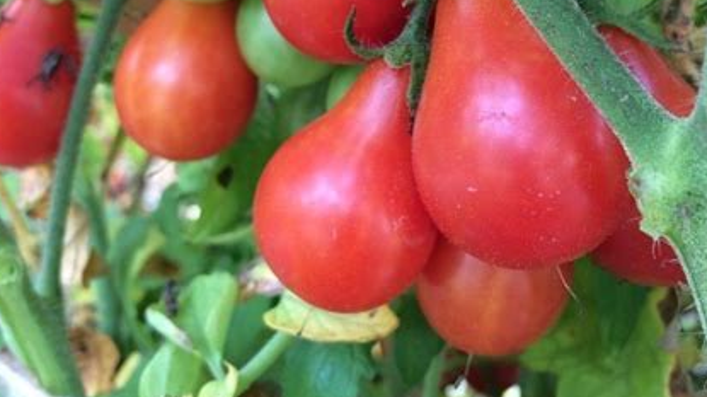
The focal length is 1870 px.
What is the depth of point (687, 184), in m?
0.265
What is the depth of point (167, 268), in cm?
46.2
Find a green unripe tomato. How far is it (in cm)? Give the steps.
Position in the image: (273, 48)
Edge pixels: (239, 9), (305, 86)
Apparent span = √((305 - 239)² + (86 - 9)²) = 101 px
Real span ≈ 2.0 cm
Distance = focal length · real span / apparent span = 1870 · 2.0 / 101 = 37.0 cm
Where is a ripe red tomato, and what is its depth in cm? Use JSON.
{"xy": [511, 137], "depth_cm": 30.1}
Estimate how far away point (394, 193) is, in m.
0.328
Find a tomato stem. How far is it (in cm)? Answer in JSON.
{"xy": [77, 130], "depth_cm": 41.2}
